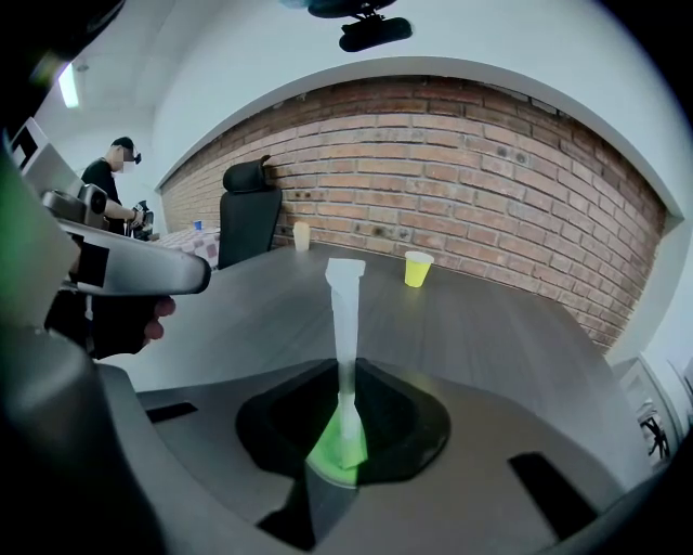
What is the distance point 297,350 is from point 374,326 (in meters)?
0.13

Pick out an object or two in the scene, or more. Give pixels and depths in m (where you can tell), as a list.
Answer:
- pale straw (347, 314)
- green cup (330, 451)
- black chair (248, 211): 0.649 m
- yellow cup (417, 268): 0.370 m
- pale cup (301, 236): 0.579 m

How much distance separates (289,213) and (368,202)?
1.274 ft

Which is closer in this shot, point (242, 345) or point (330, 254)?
point (242, 345)

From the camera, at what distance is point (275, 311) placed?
0.29 m

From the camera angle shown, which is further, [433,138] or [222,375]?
[433,138]

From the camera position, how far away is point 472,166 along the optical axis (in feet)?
1.21

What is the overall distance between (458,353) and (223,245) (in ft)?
3.40

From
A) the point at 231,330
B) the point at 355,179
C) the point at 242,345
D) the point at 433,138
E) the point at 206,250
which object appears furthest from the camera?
the point at 206,250

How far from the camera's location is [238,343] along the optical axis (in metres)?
0.22

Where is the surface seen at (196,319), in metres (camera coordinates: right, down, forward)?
(-0.288, 0.077, 0.244)

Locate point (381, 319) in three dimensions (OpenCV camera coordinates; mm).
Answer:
(63, 73, 289)

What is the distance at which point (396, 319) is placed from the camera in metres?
0.29

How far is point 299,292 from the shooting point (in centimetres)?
35.4

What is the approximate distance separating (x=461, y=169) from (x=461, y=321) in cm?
44.9

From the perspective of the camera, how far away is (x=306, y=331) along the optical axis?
25.4 centimetres

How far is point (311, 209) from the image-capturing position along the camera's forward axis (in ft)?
2.19

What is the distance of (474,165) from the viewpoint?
1.191ft
